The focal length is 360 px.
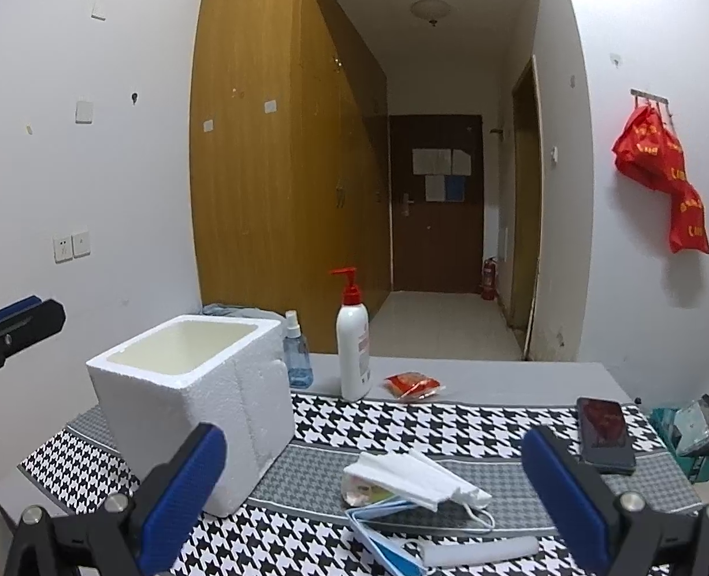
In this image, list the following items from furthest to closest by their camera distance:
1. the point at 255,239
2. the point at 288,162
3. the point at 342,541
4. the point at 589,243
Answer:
the point at 255,239 → the point at 288,162 → the point at 589,243 → the point at 342,541

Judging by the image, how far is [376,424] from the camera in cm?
46.3

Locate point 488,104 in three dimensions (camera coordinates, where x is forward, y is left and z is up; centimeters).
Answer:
(338.9, -145.4, 210.1)

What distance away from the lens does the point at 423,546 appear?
0.845 ft

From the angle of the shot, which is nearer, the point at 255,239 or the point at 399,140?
the point at 255,239

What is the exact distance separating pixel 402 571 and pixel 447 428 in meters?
0.24

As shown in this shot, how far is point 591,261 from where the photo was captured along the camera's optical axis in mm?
1170

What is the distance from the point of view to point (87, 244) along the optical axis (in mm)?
1082

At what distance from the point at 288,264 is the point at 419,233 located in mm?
2596

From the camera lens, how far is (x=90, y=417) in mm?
462

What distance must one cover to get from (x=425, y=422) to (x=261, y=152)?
146.3 cm

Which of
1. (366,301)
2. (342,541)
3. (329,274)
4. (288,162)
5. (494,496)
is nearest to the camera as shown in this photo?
(342,541)

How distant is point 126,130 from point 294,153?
801 millimetres

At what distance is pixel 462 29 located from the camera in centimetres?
229.3

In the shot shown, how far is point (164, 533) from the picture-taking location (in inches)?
2.35

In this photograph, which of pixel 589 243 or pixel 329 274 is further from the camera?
pixel 329 274

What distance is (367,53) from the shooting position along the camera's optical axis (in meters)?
2.74

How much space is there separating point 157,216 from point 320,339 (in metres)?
1.10

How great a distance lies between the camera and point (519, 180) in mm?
2542

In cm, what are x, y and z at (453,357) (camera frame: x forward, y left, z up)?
(238.7, -69.8, -48.5)

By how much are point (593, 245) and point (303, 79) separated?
153.5cm

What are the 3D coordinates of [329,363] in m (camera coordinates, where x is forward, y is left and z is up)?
(0.660, 0.048, -0.143)

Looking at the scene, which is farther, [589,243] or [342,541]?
[589,243]
